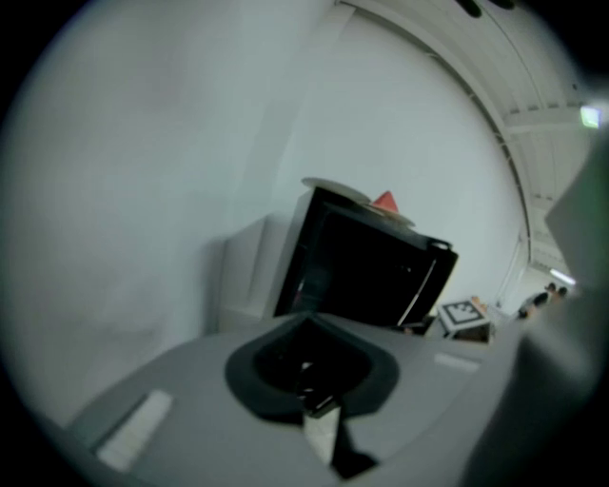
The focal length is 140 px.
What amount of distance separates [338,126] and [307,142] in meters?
0.17

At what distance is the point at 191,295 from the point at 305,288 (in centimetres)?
45.4

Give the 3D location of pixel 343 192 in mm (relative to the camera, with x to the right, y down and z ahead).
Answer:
(63, -87, 231)

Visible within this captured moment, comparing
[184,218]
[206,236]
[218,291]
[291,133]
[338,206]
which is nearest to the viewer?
[338,206]

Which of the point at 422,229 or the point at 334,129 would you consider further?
the point at 422,229

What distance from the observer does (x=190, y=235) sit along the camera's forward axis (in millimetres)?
349

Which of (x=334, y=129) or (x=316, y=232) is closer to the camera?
(x=316, y=232)

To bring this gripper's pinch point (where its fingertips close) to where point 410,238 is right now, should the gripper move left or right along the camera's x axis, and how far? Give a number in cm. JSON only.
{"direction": "right", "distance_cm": 23.2}

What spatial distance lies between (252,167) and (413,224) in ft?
1.97

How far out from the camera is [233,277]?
0.66 m

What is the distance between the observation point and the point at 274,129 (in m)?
0.51

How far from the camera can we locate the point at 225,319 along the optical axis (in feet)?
2.35

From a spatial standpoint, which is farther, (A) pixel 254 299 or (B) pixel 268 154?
(A) pixel 254 299

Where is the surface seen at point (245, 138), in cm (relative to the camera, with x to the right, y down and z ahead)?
(-23.1, -40.0, 44.8)

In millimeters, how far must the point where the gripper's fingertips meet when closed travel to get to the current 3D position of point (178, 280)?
430

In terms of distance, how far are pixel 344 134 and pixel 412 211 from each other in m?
0.56

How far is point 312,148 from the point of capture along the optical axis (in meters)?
0.57

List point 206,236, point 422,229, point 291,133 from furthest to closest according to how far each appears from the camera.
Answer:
1. point 422,229
2. point 291,133
3. point 206,236

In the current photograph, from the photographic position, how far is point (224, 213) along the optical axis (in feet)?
1.70

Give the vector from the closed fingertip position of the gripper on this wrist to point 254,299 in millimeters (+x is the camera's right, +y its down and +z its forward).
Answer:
(-282, 243, 603)

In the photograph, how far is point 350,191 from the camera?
22.2 cm

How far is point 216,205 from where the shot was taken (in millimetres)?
447

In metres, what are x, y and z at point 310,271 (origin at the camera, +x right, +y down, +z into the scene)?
(0.020, 0.121, 0.610)

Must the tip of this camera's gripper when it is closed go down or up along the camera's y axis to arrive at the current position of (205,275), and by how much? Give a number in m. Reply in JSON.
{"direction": "down", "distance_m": 0.069}

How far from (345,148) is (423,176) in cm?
52.2

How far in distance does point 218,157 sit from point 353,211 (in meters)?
0.42

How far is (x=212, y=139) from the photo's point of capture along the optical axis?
29.8 cm
